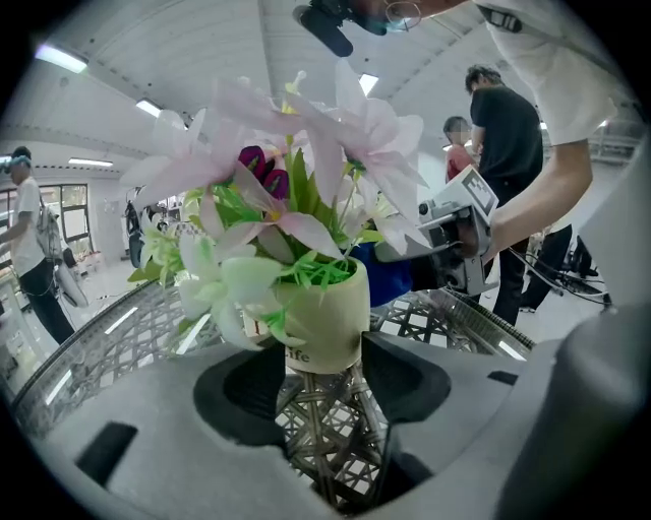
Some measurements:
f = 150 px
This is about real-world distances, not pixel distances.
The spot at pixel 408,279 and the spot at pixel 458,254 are 3 in apart.
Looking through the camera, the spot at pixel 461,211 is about 6 in away.
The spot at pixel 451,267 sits 7 in from the camera.
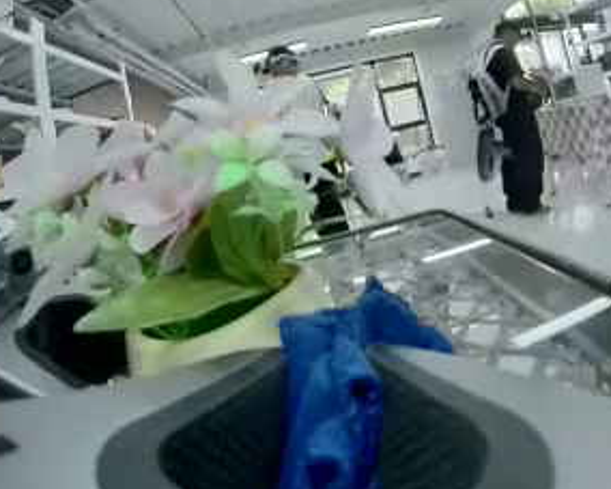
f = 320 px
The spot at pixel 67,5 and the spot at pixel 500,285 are 135 in apart.
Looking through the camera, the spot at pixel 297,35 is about 164 in away.
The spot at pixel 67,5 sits 77 in from the camera.
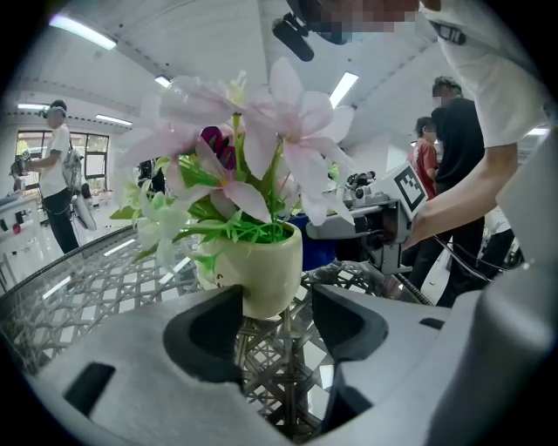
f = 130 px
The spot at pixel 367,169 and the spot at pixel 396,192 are 191 in apart.
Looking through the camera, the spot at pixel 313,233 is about 7 in away.
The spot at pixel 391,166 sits 117 in from the camera.
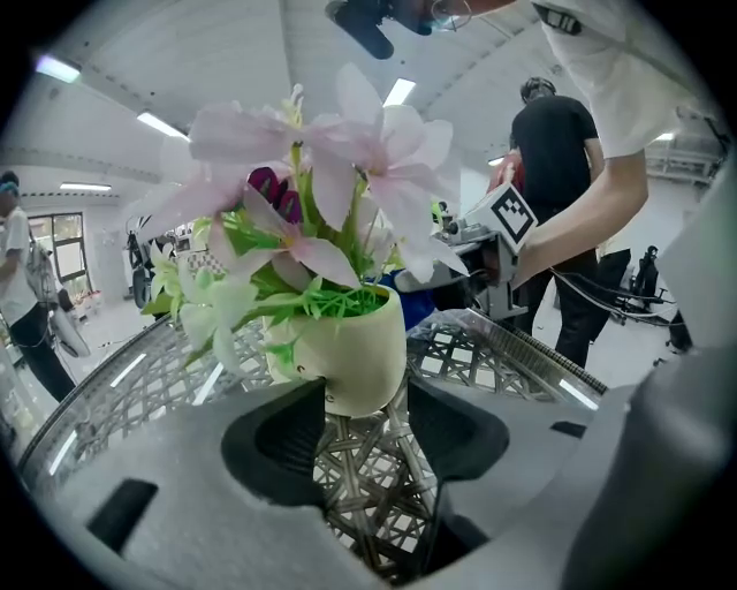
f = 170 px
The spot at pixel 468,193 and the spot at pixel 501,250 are 177 in apart.
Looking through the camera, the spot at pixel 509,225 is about 6 in away.
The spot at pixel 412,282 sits 7 in from the camera.
